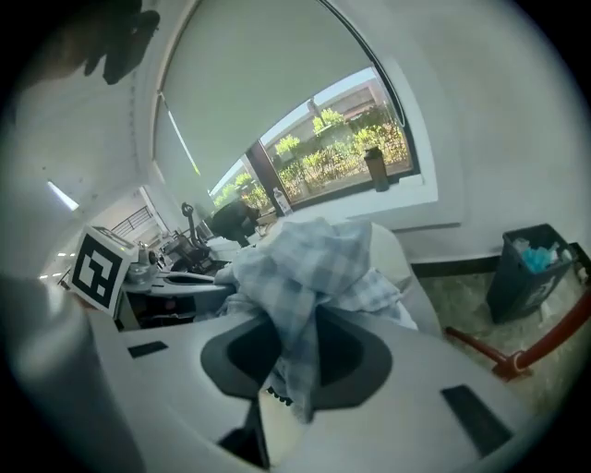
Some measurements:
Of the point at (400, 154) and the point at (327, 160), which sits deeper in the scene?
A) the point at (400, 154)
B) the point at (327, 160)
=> B
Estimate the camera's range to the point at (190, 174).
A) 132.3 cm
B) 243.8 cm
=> A
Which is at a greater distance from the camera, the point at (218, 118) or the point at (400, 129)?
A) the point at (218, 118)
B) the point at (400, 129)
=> A
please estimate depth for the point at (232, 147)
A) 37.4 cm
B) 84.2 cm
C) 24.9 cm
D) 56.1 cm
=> B
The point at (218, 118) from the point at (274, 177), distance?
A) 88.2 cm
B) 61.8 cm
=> B
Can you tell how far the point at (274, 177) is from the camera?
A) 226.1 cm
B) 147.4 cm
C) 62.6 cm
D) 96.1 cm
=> D
